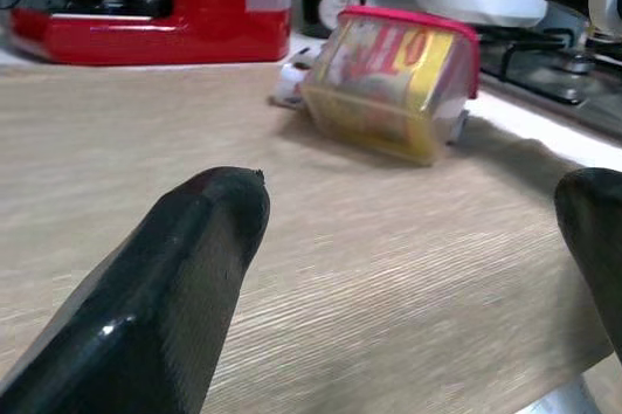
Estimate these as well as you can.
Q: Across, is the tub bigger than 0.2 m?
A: no
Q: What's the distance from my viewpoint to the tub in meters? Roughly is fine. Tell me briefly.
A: Estimated at 0.26 m.
